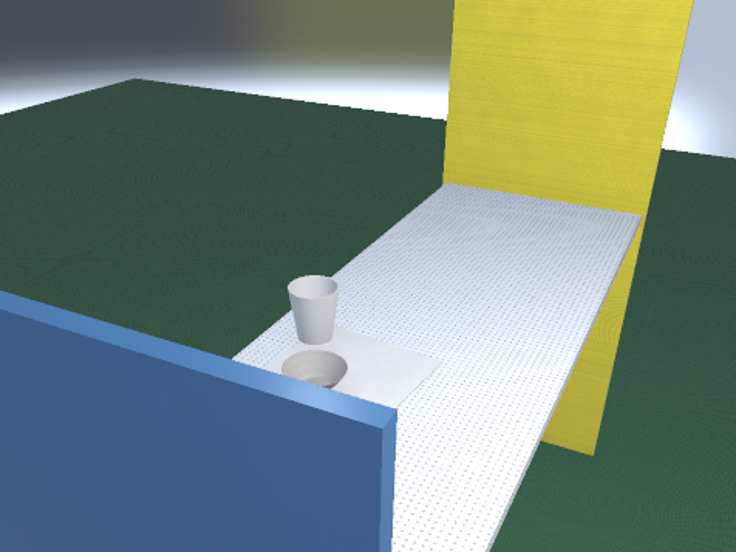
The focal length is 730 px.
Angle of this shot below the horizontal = 26 deg
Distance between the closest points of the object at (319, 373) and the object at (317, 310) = 73 millimeters
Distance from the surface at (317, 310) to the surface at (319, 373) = 114 millimeters
